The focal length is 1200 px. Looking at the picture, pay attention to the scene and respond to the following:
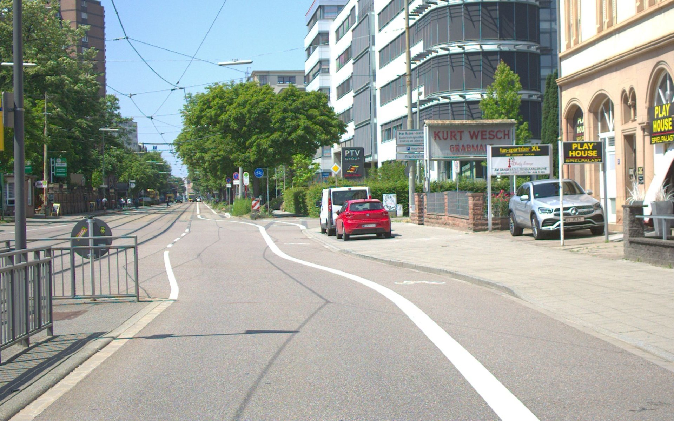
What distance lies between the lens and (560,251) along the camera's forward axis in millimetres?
27401

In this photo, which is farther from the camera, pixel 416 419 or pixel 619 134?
pixel 619 134

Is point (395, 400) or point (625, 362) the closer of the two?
point (395, 400)

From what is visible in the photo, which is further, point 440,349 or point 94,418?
point 440,349

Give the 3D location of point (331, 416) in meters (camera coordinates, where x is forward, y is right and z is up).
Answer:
(8.21, -0.02, -1.43)

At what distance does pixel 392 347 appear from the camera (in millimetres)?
11939

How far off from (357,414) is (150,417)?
1.43m

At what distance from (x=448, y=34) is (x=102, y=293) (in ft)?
199

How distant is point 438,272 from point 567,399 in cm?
1587

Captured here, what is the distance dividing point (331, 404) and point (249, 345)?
11.5 ft

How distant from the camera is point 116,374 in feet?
33.0

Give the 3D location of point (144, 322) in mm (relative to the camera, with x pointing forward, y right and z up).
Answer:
(14305, -2268, -1375)

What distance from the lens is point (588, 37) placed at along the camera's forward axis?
3876cm

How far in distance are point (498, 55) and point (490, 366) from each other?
219 ft

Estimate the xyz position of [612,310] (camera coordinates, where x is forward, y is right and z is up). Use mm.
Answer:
(15472, 3574, -1335)

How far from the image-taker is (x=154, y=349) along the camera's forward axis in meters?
11.7

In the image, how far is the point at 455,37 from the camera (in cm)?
7704

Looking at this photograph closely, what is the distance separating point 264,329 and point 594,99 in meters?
25.9

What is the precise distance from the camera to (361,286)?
20.4 metres

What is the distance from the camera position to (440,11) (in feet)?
262

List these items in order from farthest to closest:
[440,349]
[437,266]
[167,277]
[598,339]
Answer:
[437,266], [167,277], [598,339], [440,349]

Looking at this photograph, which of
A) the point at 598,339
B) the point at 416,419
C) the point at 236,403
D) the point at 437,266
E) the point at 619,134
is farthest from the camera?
the point at 619,134

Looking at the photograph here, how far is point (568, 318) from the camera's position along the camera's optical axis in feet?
49.8
